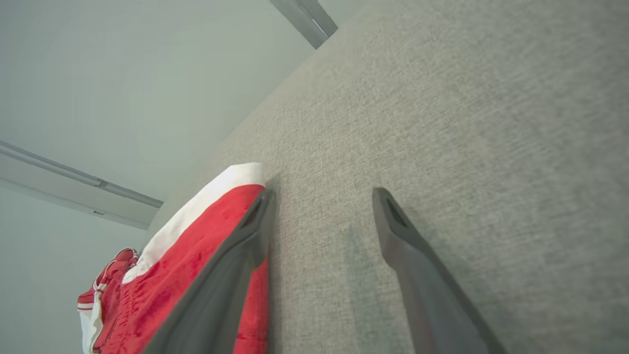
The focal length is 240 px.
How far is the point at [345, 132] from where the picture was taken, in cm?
It's about 16.6 centimetres away.
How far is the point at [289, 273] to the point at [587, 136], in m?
~0.147 metres
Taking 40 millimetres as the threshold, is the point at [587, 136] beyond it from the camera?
yes
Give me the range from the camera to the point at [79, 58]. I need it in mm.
Its depth is about 578 millimetres.
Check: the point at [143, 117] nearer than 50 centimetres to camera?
no
